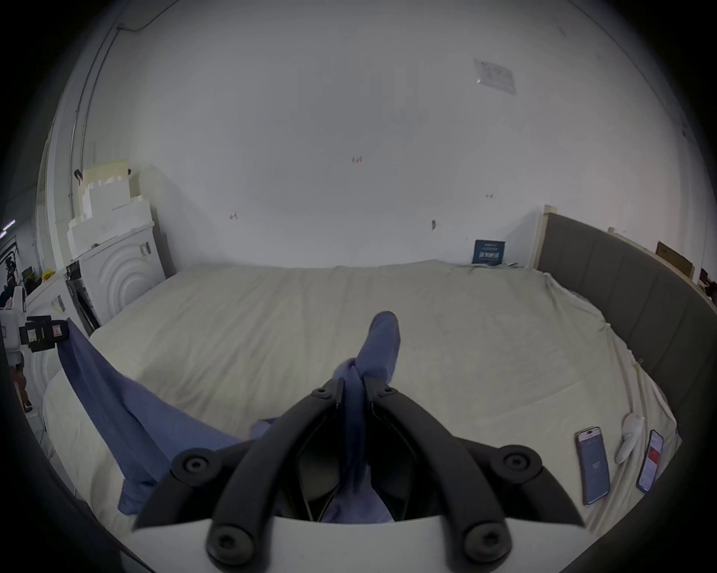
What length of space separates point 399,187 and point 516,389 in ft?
2.73

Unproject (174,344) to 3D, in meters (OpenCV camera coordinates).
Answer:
(-0.526, 0.165, 0.444)

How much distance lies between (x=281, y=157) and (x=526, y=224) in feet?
4.06

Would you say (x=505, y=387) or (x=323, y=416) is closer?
(x=323, y=416)

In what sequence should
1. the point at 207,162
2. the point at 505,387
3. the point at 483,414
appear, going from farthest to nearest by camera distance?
the point at 207,162 → the point at 505,387 → the point at 483,414

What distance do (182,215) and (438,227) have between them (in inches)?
55.85

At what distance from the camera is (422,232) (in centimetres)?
92.2

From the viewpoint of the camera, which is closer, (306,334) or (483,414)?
(483,414)

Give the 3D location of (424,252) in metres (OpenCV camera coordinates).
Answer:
(0.307, -0.162, 0.962)

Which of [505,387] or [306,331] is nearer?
[505,387]

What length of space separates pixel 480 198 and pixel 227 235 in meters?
1.28

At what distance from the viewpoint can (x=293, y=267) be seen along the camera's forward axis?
103.4cm

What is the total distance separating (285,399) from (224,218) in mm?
1002

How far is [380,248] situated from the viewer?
96.6 cm

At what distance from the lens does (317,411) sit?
0.07m

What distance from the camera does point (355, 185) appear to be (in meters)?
0.85

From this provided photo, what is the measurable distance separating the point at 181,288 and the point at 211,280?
160 mm

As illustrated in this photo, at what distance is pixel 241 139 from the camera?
751 mm

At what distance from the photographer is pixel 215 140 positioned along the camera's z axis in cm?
74.2

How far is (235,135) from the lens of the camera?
74.1cm

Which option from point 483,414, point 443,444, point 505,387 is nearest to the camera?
point 443,444

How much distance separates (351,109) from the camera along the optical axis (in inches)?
27.19

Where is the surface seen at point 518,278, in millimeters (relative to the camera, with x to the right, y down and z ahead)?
(668, -35, 728)
